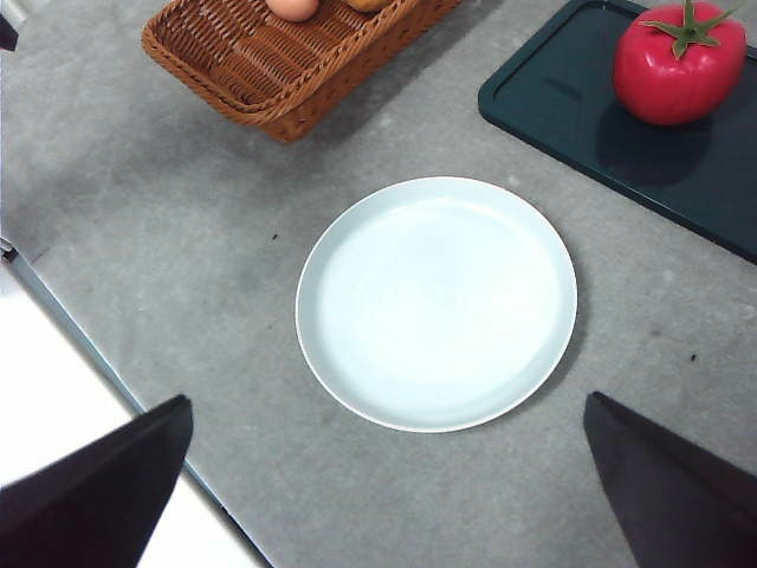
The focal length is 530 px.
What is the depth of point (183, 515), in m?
0.336
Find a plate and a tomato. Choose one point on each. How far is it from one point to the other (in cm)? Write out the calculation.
Plate: at (437, 302), depth ≈ 36.4 cm
Tomato: at (677, 65), depth ≈ 34.1 cm
Difference across the image ≈ 21.4 cm
Depth difference = 36.4 - 34.1 = 2.3 cm
Total distance = √(difference across the image² + depth difference²) = √(21.4² + 2.3²) = 21.5 cm
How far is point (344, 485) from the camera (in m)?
0.325
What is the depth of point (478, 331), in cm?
34.9
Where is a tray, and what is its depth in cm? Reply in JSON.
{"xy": [568, 107], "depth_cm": 41.6}
